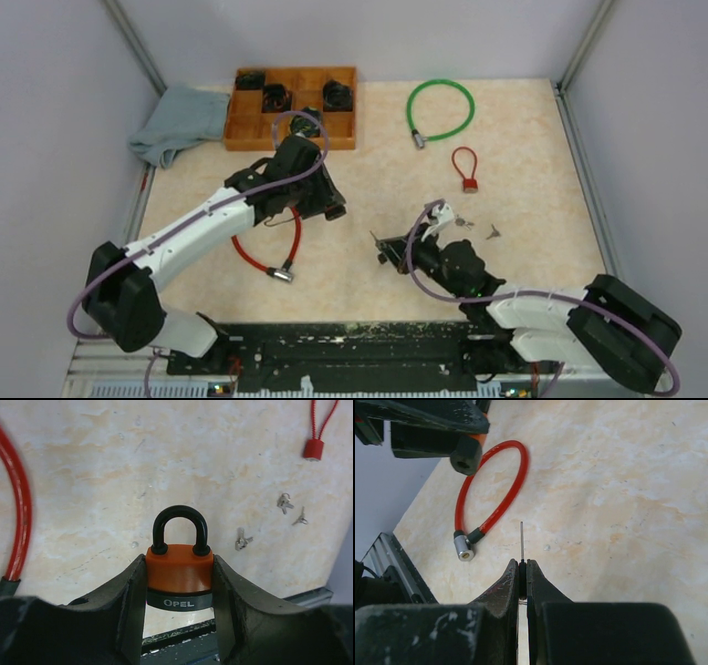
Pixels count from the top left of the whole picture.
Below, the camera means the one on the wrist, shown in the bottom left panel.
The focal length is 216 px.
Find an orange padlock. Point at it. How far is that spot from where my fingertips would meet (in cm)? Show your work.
Where the fingertips would meet: pixel (180, 560), depth ~ 14.9 cm
Orange padlock: pixel (179, 571), depth ~ 13.0 cm
Ahead = object depth - fingertip depth = 13.0 - 14.9 = -1.9 cm
Right of the fingertips ~ -0.1 cm
Down from the fingertips ~ 0.4 cm
Total distance = sqrt(ahead**2 + right**2 + down**2) = sqrt((-1.9)**2 + (-0.1)**2 + 0.4**2) = 1.9 cm
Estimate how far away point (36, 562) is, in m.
0.230
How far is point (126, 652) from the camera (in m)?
0.085
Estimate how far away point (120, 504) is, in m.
0.253
